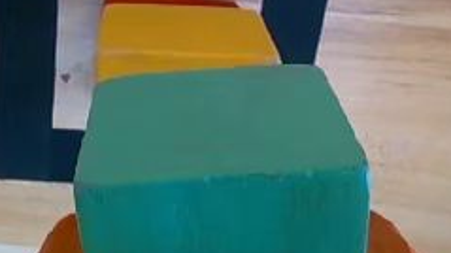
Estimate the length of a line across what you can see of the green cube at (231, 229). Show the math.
Actual span ~ 4.1 cm
Endpoints: (81, 240), (367, 220)
Span in the image = sqrt((367 - 81)**2 + (240 - 220)**2) = 287 px
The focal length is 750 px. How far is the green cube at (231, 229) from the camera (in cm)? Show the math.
Distance from the camera = focal length * actual span / span in the image = 750 * 4.1 / 287 = 10.7 cm
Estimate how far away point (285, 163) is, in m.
0.105
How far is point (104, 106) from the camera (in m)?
0.124
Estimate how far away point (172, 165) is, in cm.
10.6
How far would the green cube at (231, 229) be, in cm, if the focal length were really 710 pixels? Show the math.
Distance from the camera = focal length * actual span / span in the image = 710 * 4.1 / 287 = 10.1 cm
